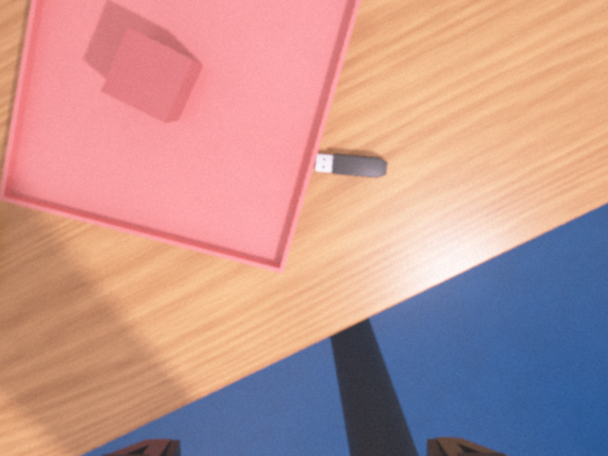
### How far from the camera would you say the tray near column 228, row 118 is? No need to be exact. Reply in plain English.
Roughly 370 millimetres.

### How far from the camera would you say the block near column 151, row 76 is? No need to be exact. Reply in plain English.
Roughly 323 millimetres.

### How far from the camera would you say the surface at column 157, row 46 is? No need to be exact. Reply in plain English.
Roughly 319 millimetres.

